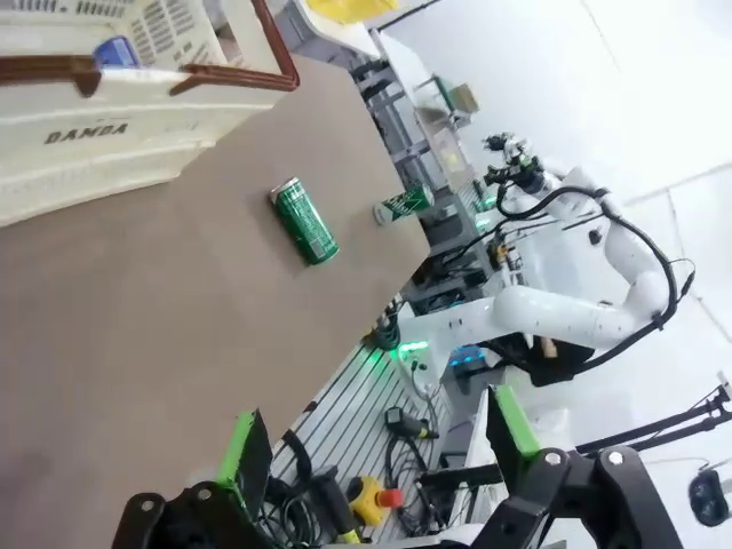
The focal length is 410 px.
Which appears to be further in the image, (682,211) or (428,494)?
(682,211)

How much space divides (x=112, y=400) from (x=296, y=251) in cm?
43.5

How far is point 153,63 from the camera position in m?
0.406

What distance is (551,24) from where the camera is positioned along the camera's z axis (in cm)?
293.1

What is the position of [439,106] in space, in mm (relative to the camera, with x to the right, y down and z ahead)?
(563, -1237, 2688)

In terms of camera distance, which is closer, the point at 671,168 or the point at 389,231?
the point at 389,231

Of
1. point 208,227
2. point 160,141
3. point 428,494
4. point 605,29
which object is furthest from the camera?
point 605,29

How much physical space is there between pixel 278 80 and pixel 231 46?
0.361 ft

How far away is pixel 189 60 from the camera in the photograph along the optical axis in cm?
38.9

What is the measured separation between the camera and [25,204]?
26.5cm

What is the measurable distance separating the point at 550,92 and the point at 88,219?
3.903 meters

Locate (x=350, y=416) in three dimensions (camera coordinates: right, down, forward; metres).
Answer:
(-0.018, 0.282, 0.848)

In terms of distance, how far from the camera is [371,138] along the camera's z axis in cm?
109.3

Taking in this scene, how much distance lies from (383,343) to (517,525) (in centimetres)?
95.0

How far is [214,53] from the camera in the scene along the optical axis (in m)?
0.376

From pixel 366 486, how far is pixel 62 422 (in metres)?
0.602

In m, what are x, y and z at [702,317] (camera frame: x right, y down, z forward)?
(3.353, 0.328, 3.044)

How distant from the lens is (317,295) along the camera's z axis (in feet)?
2.401

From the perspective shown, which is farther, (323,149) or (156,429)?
(323,149)

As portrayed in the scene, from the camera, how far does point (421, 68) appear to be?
2.788 metres

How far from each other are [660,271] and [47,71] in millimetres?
1204

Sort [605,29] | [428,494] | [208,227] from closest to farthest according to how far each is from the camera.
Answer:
1. [208,227]
2. [428,494]
3. [605,29]

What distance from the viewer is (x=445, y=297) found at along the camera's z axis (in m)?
2.875
